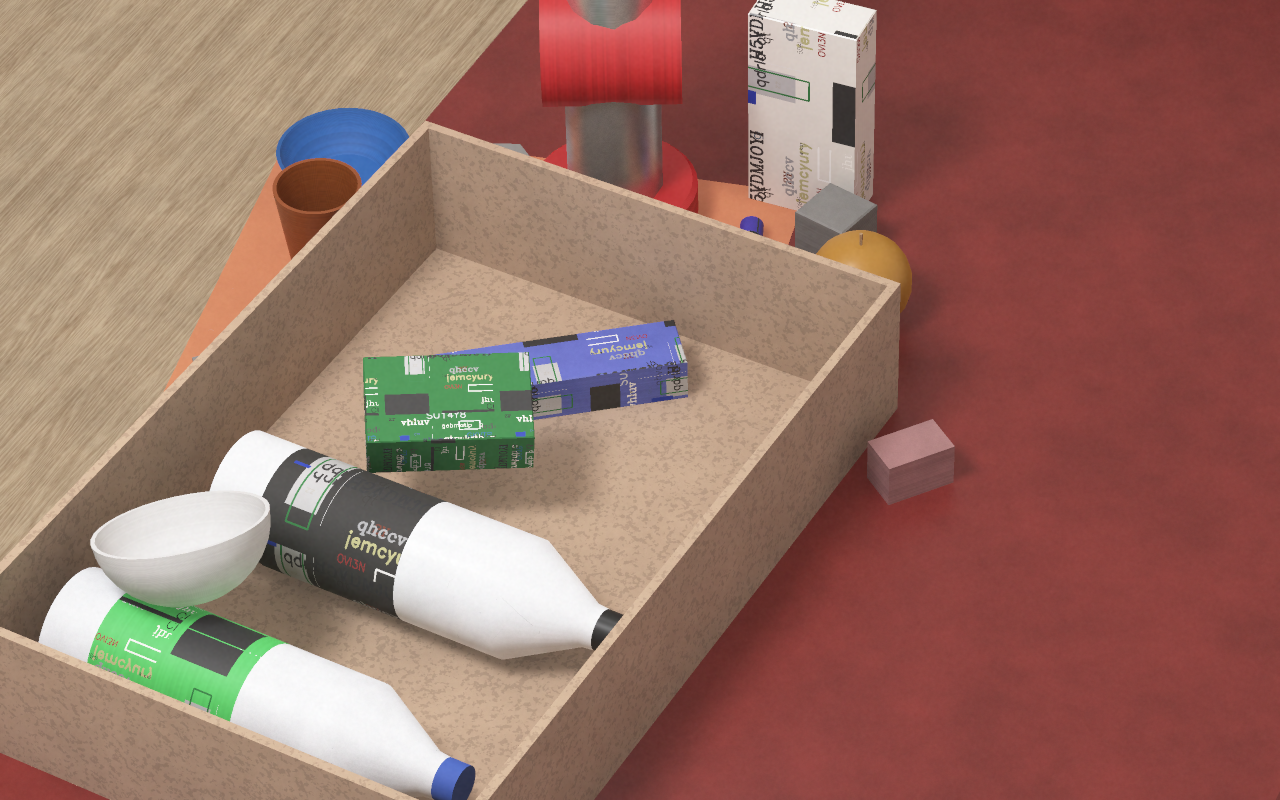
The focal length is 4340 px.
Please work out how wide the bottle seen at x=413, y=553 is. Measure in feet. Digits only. 0.3
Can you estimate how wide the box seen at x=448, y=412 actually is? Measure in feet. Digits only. 0.3
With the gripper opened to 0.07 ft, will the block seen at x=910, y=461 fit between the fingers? Nope
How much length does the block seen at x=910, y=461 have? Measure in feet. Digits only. 0.2
